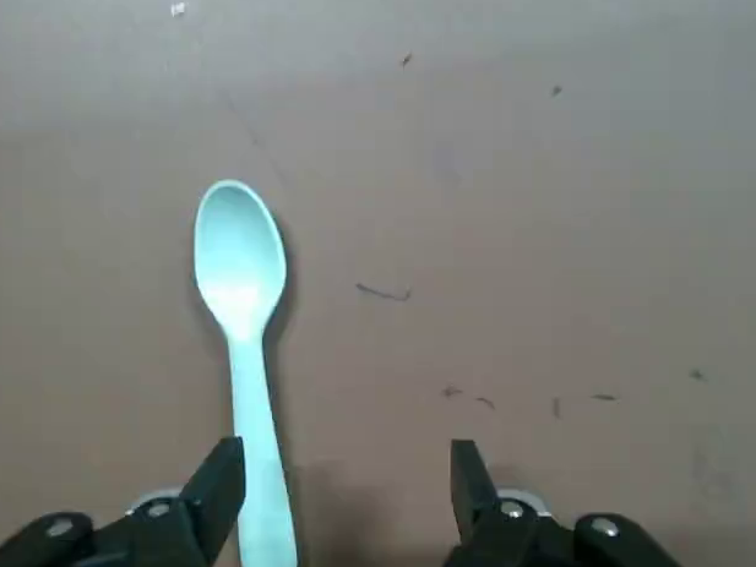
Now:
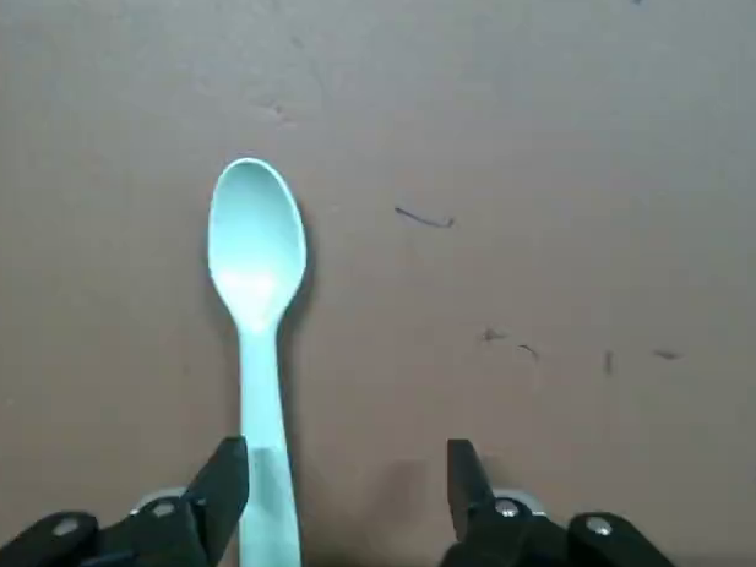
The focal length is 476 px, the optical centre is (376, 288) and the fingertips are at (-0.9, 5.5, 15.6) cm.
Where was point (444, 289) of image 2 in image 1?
[405, 353]
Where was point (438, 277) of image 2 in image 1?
[399, 342]
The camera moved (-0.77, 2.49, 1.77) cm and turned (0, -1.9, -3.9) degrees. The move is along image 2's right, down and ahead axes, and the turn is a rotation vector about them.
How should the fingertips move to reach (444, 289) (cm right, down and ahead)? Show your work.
In image 1: (405, 353)
Lens distortion: small
Corrected for the turn = (405, 353) rotated by (0, 1.9, 3.9) degrees = (416, 356)
Parallax in y = 356 - 289 = 67 px
Pixels from centre = 356 - 288 = 68 px
Depth = (focal length * move down - pixels from centre * move ahead) / parallax = (476 * 2.49 - 68 * 1.77) / 67 = (1185.24 - 120.36) / 67 = 1064.88 / 67 = 15.9 cm
Right of the camera = (x - centre x) * depth / focal length = (444 - 376) * 15.9 / 476 = 2.3 cm
Down from the camera = (y - centre y) * depth / focal length = (289 - 288) * 15.9 / 476 = 0.0 cm
From the fingertips = (right, down, depth) - fingertips = (2.3, 0.0, 15.9) - (-0.9, 5.5, 15.6) = (3.2, -5.5, 0.3) cm
Would closing now pinch that exact spot? no
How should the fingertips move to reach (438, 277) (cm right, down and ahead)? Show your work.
In image 1: (399, 342)
Lens distortion: small
Corrected for the turn = (399, 342) rotated by (0, 1.9, 3.9) degrees = (411, 344)
Parallax in y = 344 - 277 = 67 px
Pixels from centre = 344 - 288 = 56 px
Depth = (focal length * move down - pixels from centre * move ahead) / parallax = (476 * 2.49 - 56 * 1.77) / 67 = (1185.24 - 99.12) / 67 = 1086.12 / 67 = 16.2 cm
Right of the camera = (x - centre x) * depth / focal length = (438 - 376) * 16.2 / 476 = 2.1 cm
Down from the camera = (y - centre y) * depth / focal length = (277 - 288) * 16.2 / 476 = -0.4 cm
From the fingertips = (right, down, depth) - fingertips = (2.1, -0.4, 16.2) - (-0.9, 5.5, 15.6) = (3.0, -5.9, 0.6) cm
Would closing now pinch that exact spot? no
